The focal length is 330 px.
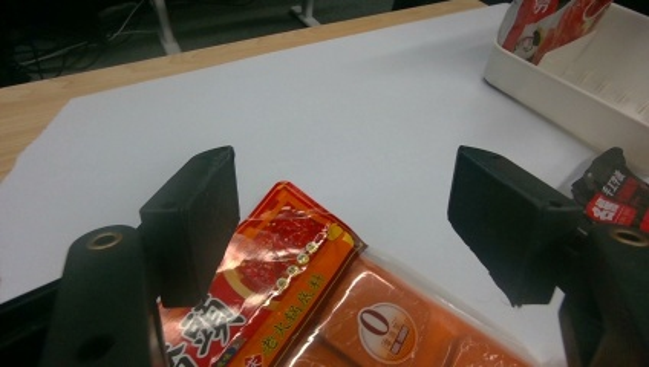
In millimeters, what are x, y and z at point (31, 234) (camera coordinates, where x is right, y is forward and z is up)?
(-211, 237, -37)

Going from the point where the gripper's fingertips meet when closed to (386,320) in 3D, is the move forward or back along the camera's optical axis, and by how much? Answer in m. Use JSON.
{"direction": "forward", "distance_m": 0.098}

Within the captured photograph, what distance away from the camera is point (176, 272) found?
0.245ft

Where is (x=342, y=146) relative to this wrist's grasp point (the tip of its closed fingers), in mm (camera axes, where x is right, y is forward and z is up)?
(13, 221, 33)

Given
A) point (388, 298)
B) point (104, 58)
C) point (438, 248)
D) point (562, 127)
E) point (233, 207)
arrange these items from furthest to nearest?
point (104, 58) > point (562, 127) > point (438, 248) > point (388, 298) > point (233, 207)

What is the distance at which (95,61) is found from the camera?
1.46m

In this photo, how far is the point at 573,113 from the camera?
0.36 metres

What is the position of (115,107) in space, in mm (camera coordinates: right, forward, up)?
(-209, 331, 76)

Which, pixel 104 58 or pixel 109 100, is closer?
pixel 109 100

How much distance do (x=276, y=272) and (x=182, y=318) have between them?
6.3 centimetres

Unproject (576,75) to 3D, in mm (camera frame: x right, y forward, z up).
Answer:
(337, 440, 145)

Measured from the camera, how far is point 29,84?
36.7 centimetres

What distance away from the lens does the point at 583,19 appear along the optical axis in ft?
1.25

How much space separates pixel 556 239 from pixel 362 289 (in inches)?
6.27

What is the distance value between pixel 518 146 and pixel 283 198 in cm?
26.3

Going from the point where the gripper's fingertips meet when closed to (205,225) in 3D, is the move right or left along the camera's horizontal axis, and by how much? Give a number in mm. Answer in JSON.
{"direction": "left", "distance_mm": 33}

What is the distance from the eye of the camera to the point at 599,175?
318 mm

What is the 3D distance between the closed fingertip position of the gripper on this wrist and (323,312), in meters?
0.13

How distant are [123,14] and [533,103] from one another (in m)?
2.02

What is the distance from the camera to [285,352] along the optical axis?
7.52 inches

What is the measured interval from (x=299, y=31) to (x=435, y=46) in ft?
0.67

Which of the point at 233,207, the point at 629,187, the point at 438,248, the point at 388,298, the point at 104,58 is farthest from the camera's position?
the point at 104,58

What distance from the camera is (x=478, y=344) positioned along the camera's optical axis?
0.20 meters

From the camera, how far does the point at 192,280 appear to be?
75 millimetres

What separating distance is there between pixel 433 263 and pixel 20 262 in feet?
0.96

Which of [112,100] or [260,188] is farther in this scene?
[112,100]

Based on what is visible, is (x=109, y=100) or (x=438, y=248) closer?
(x=438, y=248)
